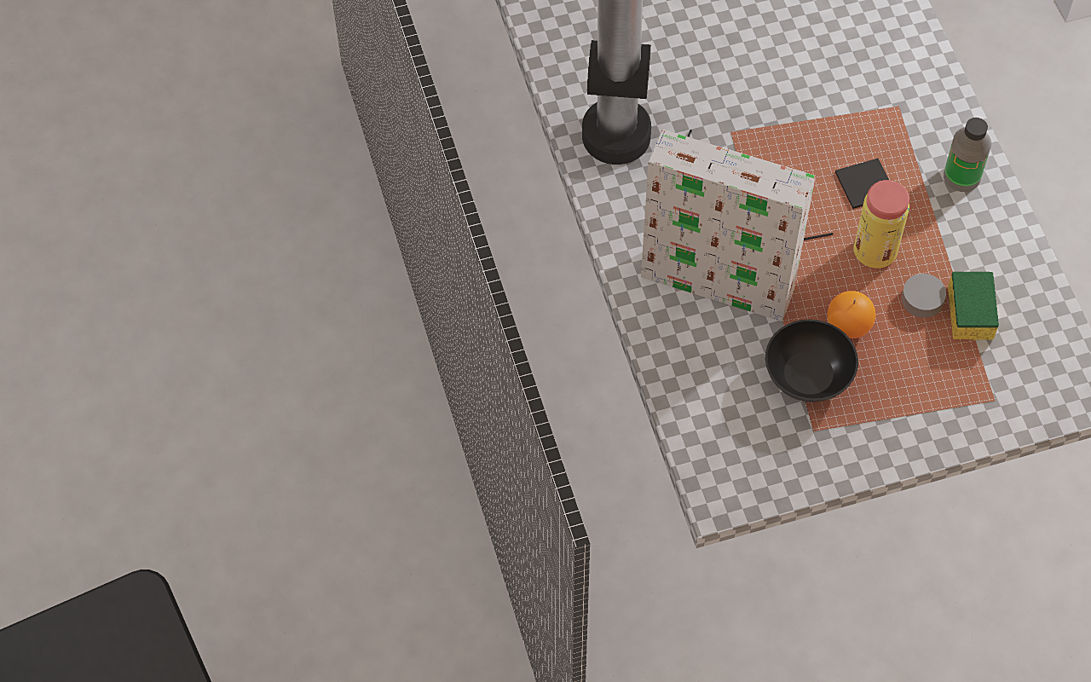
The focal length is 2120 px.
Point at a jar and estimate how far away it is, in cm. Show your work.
Position in the image: (881, 224)
Edge pixels: (860, 218), (902, 229)
Span in pixels = sqrt((902 - 860)**2 + (229 - 218)**2) = 43 px
Actual span ~ 5.8 cm
Depth = focal length * actual span / span in pixels = 2120 * 5.8 / 43 = 286.0 cm
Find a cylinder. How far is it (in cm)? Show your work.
Position in the image: (923, 295)
Edge pixels: (904, 289), (943, 302)
Span in pixels = sqrt((943 - 904)**2 + (302 - 289)**2) = 41 px
Actual span ~ 5.6 cm
Depth = focal length * actual span / span in pixels = 2120 * 5.6 / 41 = 289.6 cm
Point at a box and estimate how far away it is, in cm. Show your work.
Position in the image: (724, 224)
Edge pixels: (645, 202), (802, 249)
Span in pixels = sqrt((802 - 645)**2 + (249 - 202)**2) = 164 px
Actual span ~ 21.4 cm
Depth = focal length * actual span / span in pixels = 2120 * 21.4 / 164 = 276.6 cm
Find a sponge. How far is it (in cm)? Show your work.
Position in the image: (972, 305)
Edge pixels: (970, 272), (976, 338)
Span in pixels = sqrt((976 - 970)**2 + (338 - 272)**2) = 66 px
Actual span ~ 9.3 cm
Depth = focal length * actual span / span in pixels = 2120 * 9.3 / 66 = 298.7 cm
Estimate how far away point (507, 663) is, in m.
3.58
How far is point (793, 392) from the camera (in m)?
2.84
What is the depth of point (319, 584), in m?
3.65
